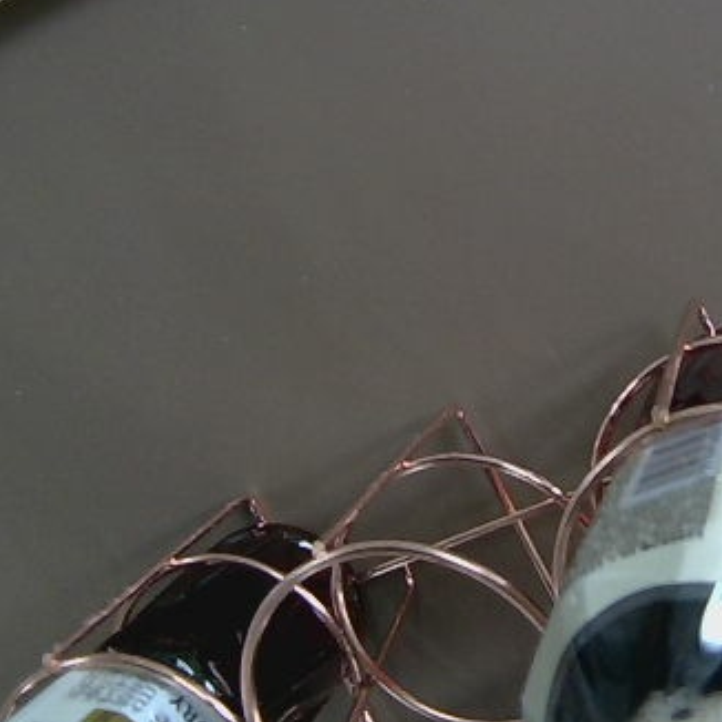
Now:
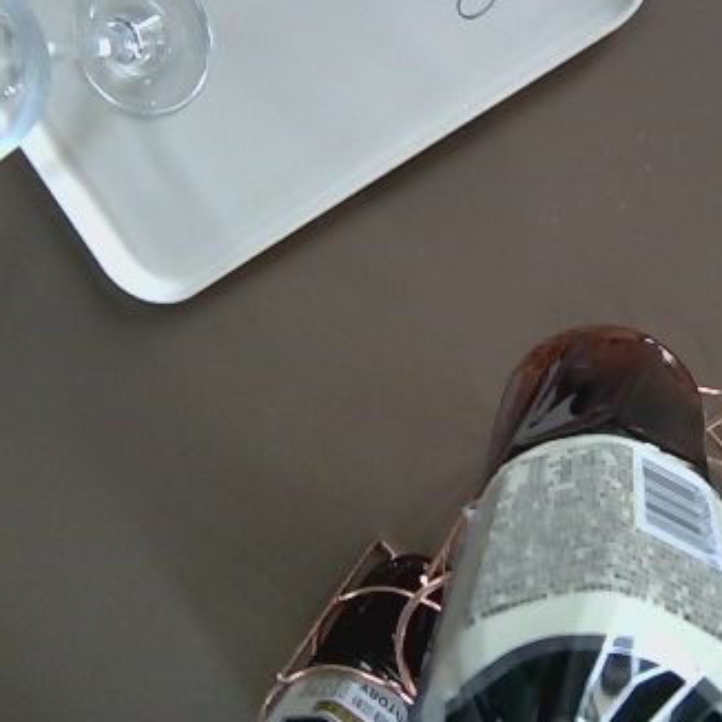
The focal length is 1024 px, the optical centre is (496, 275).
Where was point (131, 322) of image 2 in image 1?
out of view
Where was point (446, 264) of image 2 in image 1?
[279, 44]
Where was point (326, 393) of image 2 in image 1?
[89, 226]
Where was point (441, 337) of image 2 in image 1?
[263, 155]
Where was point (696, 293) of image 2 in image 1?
[633, 117]
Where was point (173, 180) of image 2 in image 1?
out of view
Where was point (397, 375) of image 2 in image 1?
[194, 207]
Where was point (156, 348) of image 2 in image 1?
out of view
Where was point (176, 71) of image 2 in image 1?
out of view
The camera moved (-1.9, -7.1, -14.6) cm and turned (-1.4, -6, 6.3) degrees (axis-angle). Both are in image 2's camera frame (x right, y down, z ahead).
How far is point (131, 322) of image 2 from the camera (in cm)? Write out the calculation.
In image 1: out of view, so can't triangulate
Depth by eye ~ 52.6 cm
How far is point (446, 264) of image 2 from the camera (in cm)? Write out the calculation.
In image 1: (279, 44)
Lens distortion: small
Corrected for the turn = (279, 44) rotated by (1.4, 6, -6.3) degrees = (363, 41)
Shift in y = 41 - 264 = -223 px
Pixels from centre = 41 - 275 = -234 px
Depth = (focal length * move down - pixels from centre * move ahead) / shift = (1024 * (-7.1) - (-234) * (-14.6)) / (-223) = (-7270.4 - 3416.4) / (-223) = -10686.8 / (-223) = 47.9 cm
